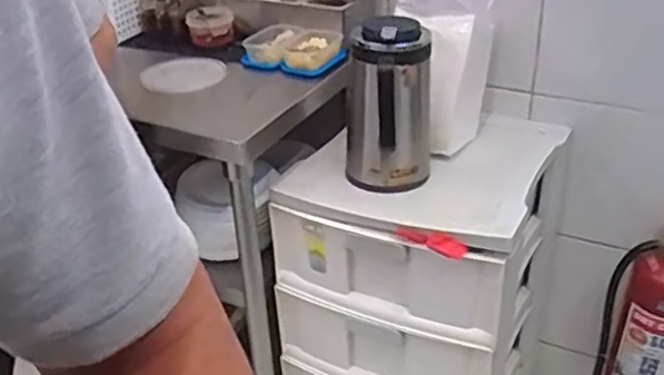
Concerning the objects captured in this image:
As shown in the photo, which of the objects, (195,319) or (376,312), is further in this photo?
(376,312)

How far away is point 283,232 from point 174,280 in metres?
0.90

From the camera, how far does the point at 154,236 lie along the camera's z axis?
28.8 cm

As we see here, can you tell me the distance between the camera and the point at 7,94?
222mm

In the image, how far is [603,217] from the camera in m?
1.45

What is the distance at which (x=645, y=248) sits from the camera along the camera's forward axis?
1333 mm

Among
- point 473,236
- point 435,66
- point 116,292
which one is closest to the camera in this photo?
point 116,292

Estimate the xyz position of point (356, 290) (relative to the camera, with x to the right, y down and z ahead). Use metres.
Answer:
(0.042, 0.176, 1.195)

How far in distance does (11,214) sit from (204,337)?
4.64 inches

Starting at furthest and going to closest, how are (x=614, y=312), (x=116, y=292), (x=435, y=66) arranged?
(x=614, y=312) > (x=435, y=66) > (x=116, y=292)

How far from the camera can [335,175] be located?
125.8 centimetres

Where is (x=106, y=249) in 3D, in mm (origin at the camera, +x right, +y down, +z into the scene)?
(-87, 24, 272)

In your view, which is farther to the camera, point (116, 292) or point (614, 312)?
point (614, 312)

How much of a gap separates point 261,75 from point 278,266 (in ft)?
1.15

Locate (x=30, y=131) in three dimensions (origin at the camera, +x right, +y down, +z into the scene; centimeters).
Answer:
(-10.0, -1.9, 23.5)

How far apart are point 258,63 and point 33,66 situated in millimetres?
1077

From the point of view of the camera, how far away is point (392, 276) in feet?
3.75

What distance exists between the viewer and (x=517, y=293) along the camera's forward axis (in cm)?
145.6

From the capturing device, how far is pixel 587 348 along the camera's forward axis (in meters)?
1.62

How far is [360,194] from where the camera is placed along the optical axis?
123.7 cm

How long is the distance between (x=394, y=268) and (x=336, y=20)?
0.49m

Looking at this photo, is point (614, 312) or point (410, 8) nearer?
point (410, 8)

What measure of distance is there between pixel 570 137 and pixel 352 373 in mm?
623
